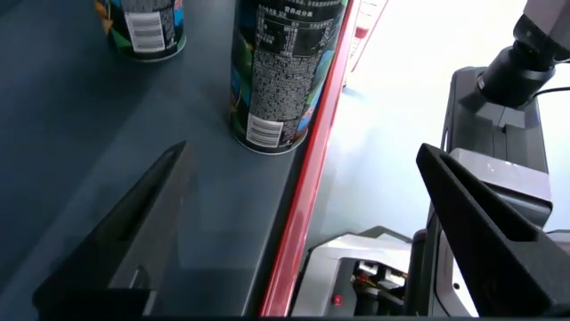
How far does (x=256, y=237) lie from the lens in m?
0.197

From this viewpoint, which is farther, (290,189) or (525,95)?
(525,95)

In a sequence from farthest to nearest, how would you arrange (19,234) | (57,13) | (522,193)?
(522,193) → (57,13) → (19,234)

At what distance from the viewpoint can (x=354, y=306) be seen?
3.056 ft

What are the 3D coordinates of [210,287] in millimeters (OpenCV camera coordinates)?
(-45, 75, 179)

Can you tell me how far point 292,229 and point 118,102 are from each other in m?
0.169

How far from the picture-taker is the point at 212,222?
0.647ft

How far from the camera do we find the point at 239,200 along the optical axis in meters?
0.208

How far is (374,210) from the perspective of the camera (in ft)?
3.529

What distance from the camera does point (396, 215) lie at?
3.485 ft

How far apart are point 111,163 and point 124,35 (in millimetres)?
103

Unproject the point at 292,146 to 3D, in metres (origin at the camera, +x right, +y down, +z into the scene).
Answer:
(0.006, -0.014, 0.230)

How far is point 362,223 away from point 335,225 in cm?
9.8

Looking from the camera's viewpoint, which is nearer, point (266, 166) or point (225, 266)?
point (225, 266)

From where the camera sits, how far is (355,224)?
1046mm

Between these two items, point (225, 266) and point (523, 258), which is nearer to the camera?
point (523, 258)

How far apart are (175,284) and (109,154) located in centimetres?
10.6

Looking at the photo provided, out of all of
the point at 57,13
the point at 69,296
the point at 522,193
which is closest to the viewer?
the point at 69,296

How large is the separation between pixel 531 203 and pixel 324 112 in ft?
1.145

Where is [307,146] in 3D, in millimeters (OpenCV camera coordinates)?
(19, -15, 244)

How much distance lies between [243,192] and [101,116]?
0.125 meters

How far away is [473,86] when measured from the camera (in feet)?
1.625

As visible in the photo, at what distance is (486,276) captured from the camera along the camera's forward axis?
0.084 meters
